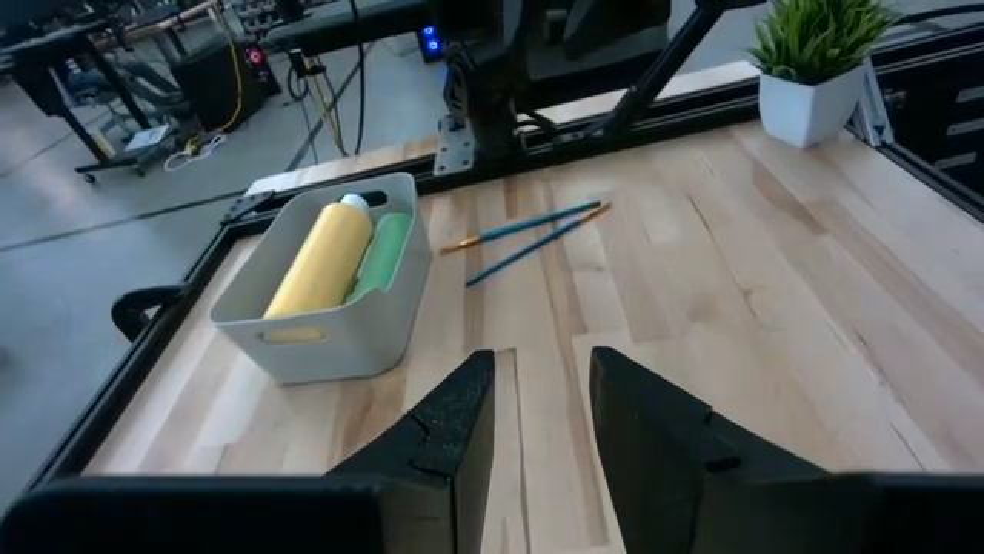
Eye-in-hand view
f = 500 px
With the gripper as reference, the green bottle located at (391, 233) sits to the left.
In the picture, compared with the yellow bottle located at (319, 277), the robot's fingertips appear lower.
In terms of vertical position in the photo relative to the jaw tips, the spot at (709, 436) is further down.
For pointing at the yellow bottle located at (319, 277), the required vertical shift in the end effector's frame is down.
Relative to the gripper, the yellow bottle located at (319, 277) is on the left.
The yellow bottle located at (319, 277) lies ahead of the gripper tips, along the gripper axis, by 27.7 centimeters.
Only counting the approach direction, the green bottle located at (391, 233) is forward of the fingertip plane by 35.5 centimeters.
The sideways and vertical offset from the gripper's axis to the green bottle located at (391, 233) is 10.9 centimeters left and 6.1 centimeters down.
